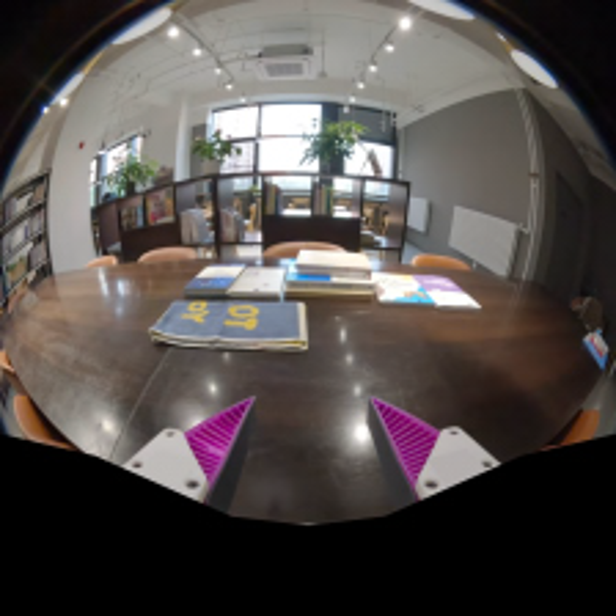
Input: Checking: how far is pixel <105, 353> from my camera right now? In meters, please.
Output: about 0.41m
Input: State how much farther from the camera pixel <287, 103> is than pixel <202, 226>. In meters, please.
Output: about 2.53m
Input: Estimate the camera's range to pixel <375, 199>. In meters, please.
Output: about 5.12m
Input: Find which of pixel <375, 202> and pixel <334, 232> lies farther from the camera.
Output: pixel <375, 202>
Input: i need the depth for pixel <160, 144>
In meters, please.
Output: about 4.19m
Input: How far is pixel <202, 226> away from pixel <105, 353>? In meters, please.
Output: about 1.69m
